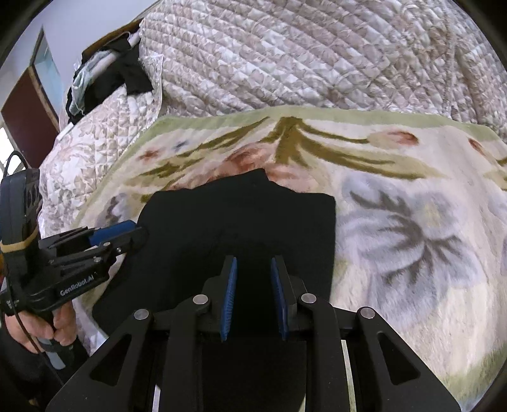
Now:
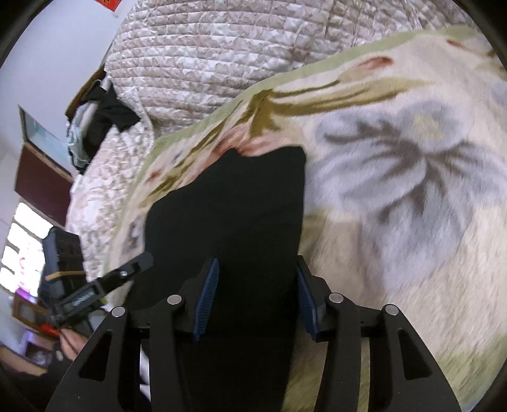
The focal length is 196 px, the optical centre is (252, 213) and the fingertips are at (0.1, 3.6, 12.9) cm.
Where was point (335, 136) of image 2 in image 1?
[360, 197]
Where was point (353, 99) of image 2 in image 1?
[379, 166]
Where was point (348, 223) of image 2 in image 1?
[362, 277]
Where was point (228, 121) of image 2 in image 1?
[252, 134]
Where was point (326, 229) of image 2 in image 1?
[345, 277]
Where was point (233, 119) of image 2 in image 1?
[257, 134]
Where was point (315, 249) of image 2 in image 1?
[335, 292]
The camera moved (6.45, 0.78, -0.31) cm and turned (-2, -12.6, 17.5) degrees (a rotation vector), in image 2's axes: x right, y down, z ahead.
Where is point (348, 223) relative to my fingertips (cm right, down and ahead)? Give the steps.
In image 1: (362, 277)
Lens distortion: too large to triangulate
Estimated depth ≈ 11.3 cm
Right of the camera ≈ 6.1 cm
Down from the camera ≈ 0.7 cm
Offset = (right, down, depth) - fingertips = (6.1, 0.7, 11.3) - (0.1, 3.6, 12.9) = (6.0, -2.9, -1.6) cm
Between the fingers? no
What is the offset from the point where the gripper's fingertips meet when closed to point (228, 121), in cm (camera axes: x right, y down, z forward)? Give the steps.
In image 1: (252, 134)
Lens distortion: small
Corrected for the turn = (252, 134) rotated by (2, 12.6, -17.5) degrees = (270, 122)
Parallax in x = 270 - 228 = 42 px
Pixels from centre = 270 - 252 = 18 px
Depth = (focal length * move right - pixels from centre * move ahead) / parallax = (196 * 6.45 - 18 * (-0.31)) / 42 = (1264.2 - (-5.58)) / 42 = 1269.78 / 42 = 30.2 cm
Right of the camera ≈ -3.9 cm
Down from the camera ≈ -15.3 cm
Offset = (right, down, depth) - fingertips = (-3.9, -15.3, 30.2) - (0.1, 3.6, 12.9) = (-4.0, -18.9, 17.3) cm
Between the fingers? no
